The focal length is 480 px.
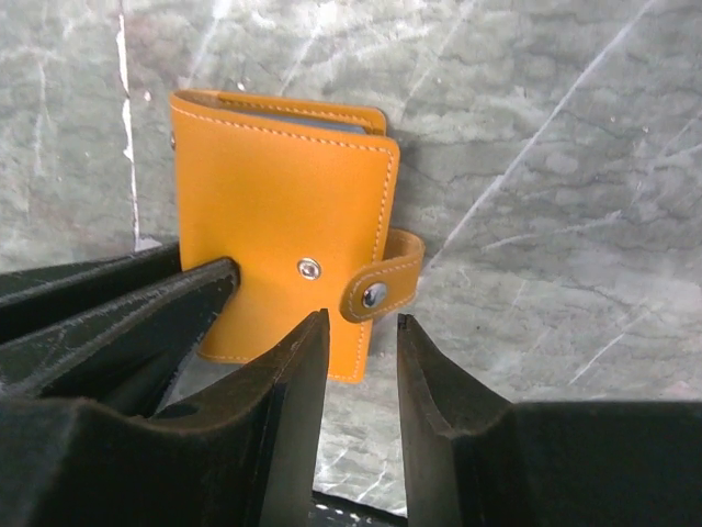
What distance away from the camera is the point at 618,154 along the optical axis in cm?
14.4

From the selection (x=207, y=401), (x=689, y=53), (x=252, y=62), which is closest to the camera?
(x=207, y=401)

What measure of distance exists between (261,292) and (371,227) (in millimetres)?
54

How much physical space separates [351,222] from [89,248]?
128 mm

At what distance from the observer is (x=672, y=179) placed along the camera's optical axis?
0.471ft

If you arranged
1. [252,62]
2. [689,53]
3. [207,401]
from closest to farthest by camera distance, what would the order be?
[207,401] → [689,53] → [252,62]

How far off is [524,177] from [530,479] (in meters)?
0.14

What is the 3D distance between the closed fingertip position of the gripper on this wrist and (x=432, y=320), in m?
0.05

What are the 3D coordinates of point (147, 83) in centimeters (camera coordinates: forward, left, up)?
(17.0, 7.1, 6.3)

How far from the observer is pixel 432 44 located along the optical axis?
0.14 meters

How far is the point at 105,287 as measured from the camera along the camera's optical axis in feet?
0.56

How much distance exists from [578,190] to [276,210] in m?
0.10

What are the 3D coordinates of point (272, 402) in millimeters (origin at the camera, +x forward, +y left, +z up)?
(80, 13, -23)

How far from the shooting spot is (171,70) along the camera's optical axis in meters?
0.17

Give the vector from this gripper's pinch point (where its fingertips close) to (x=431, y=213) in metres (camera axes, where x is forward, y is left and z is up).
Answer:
(0.019, -0.026, 0.036)

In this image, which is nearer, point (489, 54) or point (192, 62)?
point (489, 54)

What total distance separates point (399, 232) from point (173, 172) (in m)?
0.09

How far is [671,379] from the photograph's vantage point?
178mm

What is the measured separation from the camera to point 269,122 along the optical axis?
0.15 meters

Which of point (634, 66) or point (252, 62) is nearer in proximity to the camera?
point (634, 66)

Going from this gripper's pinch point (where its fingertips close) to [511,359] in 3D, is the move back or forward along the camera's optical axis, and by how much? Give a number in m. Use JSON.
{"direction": "forward", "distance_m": 0.042}

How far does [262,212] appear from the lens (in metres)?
0.17

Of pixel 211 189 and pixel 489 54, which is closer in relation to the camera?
pixel 489 54

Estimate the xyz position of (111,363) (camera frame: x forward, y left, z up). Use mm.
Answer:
(152, 74, -31)

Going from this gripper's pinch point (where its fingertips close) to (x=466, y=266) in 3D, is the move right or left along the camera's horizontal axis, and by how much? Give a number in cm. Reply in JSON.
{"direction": "right", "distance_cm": 4.0}

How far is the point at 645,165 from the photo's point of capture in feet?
0.47

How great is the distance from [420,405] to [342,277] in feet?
0.31
